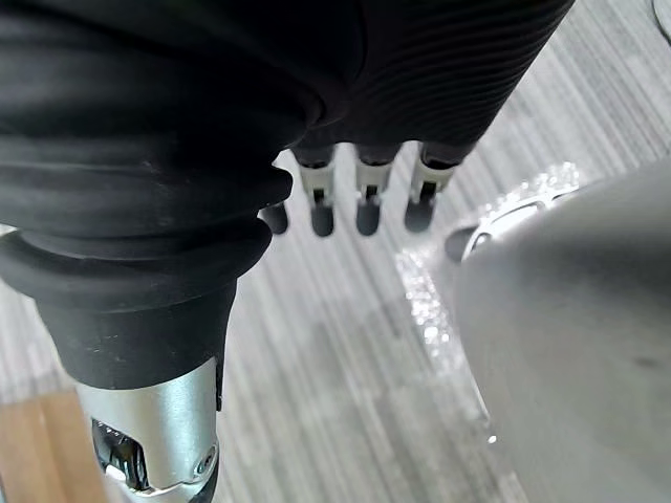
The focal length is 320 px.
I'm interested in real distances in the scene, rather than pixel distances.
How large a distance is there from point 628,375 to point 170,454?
7.40 inches

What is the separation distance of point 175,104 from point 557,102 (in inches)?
28.53

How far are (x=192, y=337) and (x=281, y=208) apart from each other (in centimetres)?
10.6

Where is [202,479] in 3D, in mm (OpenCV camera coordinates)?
(-32, 55, 81)

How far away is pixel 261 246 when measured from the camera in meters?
0.071

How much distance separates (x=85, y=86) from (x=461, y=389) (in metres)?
0.640

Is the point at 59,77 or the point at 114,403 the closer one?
the point at 59,77

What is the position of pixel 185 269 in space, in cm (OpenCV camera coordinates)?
(-2.6, 0.1, 5.9)

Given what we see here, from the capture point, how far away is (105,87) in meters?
0.042

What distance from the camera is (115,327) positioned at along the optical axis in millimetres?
60

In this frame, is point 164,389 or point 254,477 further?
point 254,477

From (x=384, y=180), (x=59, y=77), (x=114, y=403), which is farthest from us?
(x=384, y=180)

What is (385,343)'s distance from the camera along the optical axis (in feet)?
1.936

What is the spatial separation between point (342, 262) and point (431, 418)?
1.071ft

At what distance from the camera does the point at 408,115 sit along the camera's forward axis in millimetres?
86

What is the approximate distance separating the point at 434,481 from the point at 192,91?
69.9 cm

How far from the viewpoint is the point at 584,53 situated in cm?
55.9

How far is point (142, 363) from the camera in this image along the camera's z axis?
0.210ft

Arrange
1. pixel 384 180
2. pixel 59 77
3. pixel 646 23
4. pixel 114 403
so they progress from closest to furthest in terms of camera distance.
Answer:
1. pixel 59 77
2. pixel 114 403
3. pixel 384 180
4. pixel 646 23

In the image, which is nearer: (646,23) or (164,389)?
(164,389)

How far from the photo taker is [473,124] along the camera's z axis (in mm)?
90

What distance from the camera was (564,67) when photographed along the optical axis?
564 mm

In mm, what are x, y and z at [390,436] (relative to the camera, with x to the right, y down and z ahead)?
(116, 317, 585)
